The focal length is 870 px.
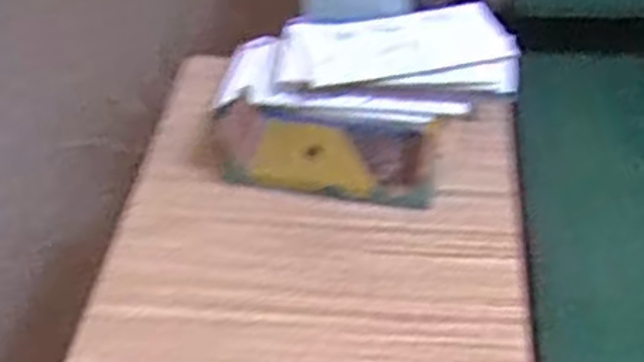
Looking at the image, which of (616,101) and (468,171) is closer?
(468,171)

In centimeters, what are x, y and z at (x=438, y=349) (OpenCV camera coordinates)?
(10.4, 15.1, 77.6)

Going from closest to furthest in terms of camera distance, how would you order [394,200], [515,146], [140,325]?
1. [140,325]
2. [394,200]
3. [515,146]

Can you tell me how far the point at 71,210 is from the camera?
2.051 meters

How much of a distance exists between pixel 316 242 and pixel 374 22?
0.313 metres

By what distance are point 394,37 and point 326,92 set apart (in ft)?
0.405

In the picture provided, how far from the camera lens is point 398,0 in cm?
109.3

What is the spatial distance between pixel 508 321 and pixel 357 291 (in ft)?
0.471

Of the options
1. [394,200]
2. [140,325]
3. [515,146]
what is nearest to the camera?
[140,325]

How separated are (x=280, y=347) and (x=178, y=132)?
33.3 centimetres

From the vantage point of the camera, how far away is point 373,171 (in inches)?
37.56

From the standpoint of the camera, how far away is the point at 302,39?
1.045 m

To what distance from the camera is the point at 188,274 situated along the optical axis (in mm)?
882

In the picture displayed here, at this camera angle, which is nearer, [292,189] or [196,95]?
[292,189]

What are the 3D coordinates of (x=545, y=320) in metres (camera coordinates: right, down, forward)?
(0.228, 0.142, 0.882)

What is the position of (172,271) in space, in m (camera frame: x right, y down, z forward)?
(-0.151, 0.092, 0.887)

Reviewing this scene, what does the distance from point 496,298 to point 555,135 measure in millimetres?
343

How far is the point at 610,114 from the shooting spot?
43.41 inches

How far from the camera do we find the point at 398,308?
0.810 metres

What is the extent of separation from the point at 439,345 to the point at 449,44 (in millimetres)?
407

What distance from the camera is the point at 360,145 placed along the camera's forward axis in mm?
974

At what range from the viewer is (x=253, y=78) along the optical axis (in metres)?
1.026

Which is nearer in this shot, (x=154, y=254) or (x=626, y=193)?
(x=154, y=254)
